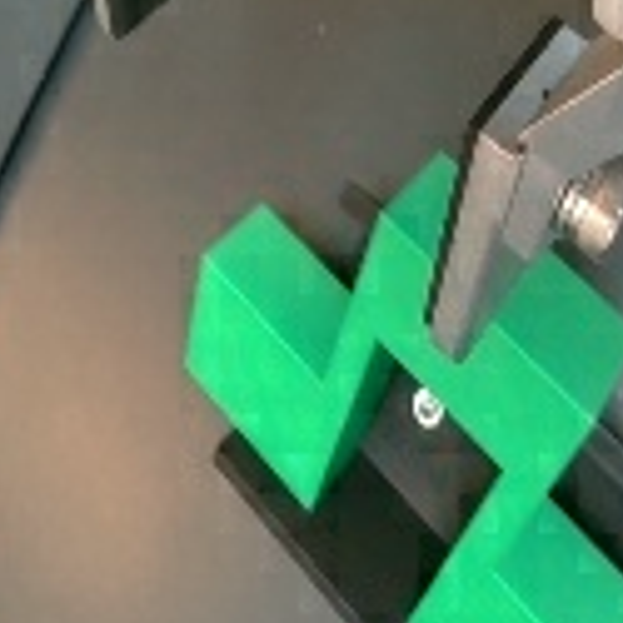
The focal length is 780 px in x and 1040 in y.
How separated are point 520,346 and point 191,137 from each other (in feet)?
0.567

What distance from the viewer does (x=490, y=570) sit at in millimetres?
219

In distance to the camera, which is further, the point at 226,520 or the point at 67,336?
the point at 67,336

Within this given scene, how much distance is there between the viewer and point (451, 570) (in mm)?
229

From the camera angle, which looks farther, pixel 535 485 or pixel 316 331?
pixel 316 331

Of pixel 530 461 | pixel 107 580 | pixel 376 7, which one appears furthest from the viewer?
pixel 107 580

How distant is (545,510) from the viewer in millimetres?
236

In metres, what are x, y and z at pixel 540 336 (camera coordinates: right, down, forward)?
(0.053, 0.004, 0.188)

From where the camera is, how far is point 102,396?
32.4cm

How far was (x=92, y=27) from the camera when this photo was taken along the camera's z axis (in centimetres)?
33.0

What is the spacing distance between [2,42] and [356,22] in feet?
0.493

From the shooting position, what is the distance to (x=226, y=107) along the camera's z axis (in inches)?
12.19

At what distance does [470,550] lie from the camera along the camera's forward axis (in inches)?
8.68

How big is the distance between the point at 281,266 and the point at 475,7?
0.335 ft

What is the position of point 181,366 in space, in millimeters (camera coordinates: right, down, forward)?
(-53, 17, 313)

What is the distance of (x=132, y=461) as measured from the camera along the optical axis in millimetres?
319

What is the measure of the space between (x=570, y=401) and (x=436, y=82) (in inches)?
5.14

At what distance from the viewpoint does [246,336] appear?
248 mm

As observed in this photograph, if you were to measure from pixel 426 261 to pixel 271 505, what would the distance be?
101 millimetres

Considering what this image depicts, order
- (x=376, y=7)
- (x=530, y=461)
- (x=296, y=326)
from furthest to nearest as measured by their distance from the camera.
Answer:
(x=376, y=7)
(x=296, y=326)
(x=530, y=461)

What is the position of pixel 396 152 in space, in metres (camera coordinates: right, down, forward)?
(0.031, -0.044, 0.289)

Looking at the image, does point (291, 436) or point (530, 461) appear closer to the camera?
point (530, 461)

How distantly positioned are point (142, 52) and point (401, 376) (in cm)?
14.9
